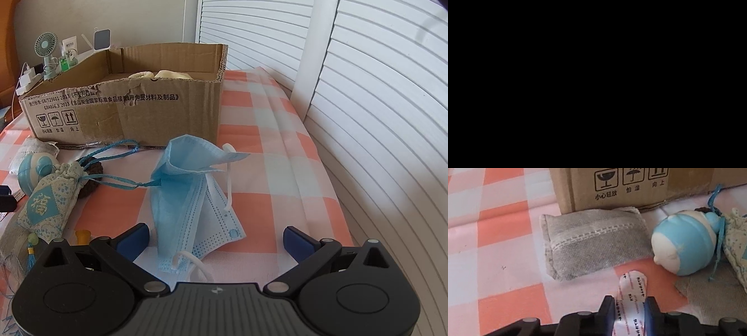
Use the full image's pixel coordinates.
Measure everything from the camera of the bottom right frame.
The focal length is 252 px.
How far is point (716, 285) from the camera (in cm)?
16.7
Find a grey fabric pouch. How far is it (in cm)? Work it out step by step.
Location: (593, 240)
Opposite edges: (592, 210), (600, 269)
Span in the image = √((600 - 592)² + (269 - 210)²) = 60 px
Actual span ≈ 4.8 cm
Depth = focal length × actual span / span in the image = 252 × 4.8 / 60 = 20.2 cm
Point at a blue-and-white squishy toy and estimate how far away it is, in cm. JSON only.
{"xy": [684, 246], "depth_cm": 16.3}
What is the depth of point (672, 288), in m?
0.182
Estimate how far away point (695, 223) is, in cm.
16.6
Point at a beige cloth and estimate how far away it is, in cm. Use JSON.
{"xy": [720, 296], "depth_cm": 15.8}
